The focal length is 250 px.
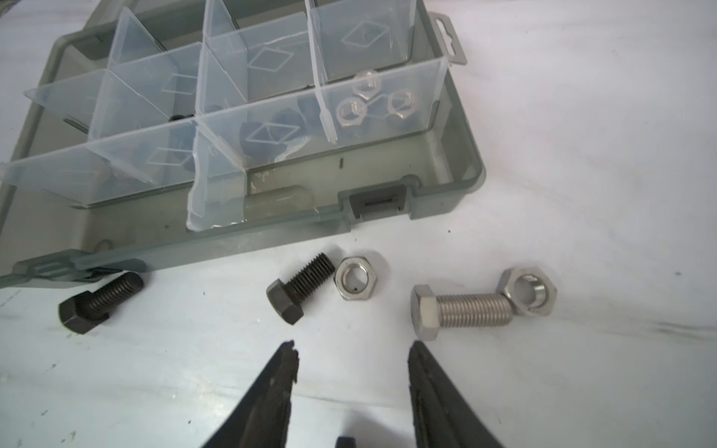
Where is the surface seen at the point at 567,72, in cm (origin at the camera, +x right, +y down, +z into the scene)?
(16.2, -9.6, 18.6)

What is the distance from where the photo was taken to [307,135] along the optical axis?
0.170 metres

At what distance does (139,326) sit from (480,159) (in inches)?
9.31

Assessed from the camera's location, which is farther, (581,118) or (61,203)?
(61,203)

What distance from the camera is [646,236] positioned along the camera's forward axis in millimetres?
144

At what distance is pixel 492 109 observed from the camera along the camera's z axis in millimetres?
186

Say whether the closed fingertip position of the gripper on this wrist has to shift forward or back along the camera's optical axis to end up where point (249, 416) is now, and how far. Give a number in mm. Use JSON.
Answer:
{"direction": "back", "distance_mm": 33}

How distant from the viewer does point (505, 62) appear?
0.646 ft

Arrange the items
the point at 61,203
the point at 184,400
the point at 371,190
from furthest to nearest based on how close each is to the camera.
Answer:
the point at 61,203, the point at 184,400, the point at 371,190

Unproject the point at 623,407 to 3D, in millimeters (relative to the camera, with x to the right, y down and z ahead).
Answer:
(134, 90, 123)

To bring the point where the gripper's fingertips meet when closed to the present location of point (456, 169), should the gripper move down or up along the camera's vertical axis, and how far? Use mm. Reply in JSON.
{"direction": "up", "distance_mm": 74}

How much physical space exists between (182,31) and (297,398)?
11.27 inches

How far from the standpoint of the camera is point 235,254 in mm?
179

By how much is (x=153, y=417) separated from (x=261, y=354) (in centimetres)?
7.4

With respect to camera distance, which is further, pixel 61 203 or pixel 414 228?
pixel 61 203

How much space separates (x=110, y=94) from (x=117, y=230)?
9.6 cm

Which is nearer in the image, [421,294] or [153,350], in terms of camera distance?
[421,294]

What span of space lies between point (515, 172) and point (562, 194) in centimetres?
2.9

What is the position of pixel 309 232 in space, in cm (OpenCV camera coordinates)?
(-2.4, 1.2, 15.4)

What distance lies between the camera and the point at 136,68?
177 mm

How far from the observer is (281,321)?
6.33 inches

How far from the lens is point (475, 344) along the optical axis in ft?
0.462

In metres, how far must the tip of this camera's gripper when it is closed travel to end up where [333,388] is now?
0.067

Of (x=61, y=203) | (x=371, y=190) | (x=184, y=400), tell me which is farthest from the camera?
(x=61, y=203)

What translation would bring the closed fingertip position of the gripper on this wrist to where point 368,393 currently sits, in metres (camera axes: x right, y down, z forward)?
(0.012, 0.045, 0.047)

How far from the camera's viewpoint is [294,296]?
147 millimetres

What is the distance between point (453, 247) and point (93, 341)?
0.832 feet
